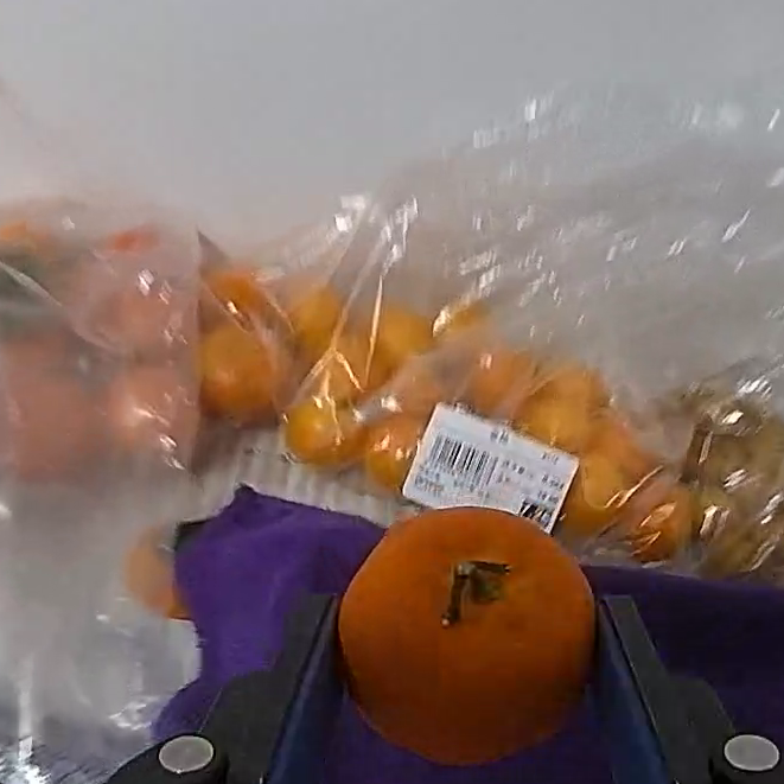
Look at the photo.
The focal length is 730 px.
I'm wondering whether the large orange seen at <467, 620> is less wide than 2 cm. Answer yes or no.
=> no
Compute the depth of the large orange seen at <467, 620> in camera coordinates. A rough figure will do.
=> 0.10 m
